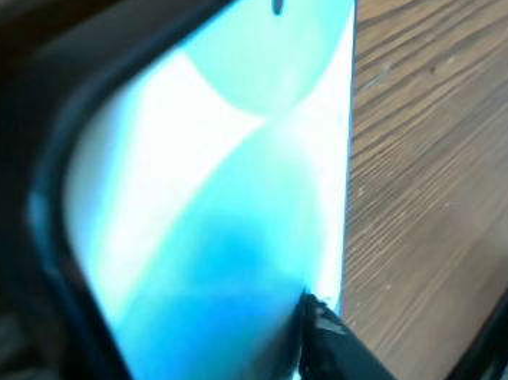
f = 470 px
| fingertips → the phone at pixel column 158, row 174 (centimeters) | 5.5 |
